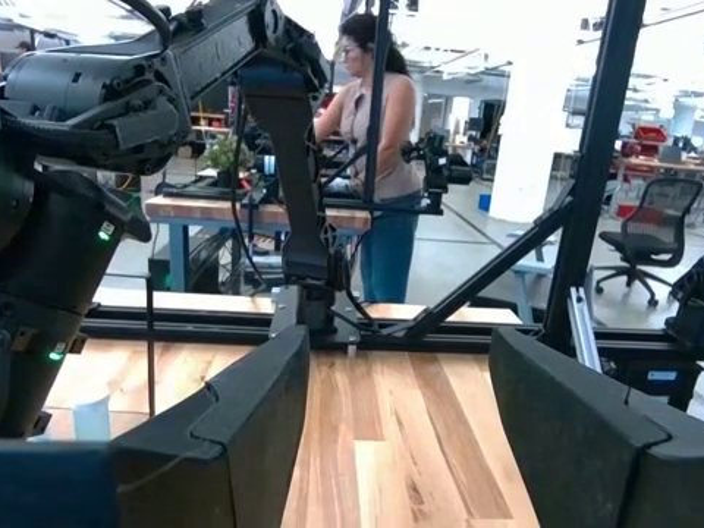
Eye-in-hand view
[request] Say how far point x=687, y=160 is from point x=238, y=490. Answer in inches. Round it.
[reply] 218
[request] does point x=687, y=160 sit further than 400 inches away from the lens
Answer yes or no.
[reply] no
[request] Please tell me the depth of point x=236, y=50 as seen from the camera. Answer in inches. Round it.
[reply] 13
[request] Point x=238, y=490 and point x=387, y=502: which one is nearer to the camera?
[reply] point x=238, y=490
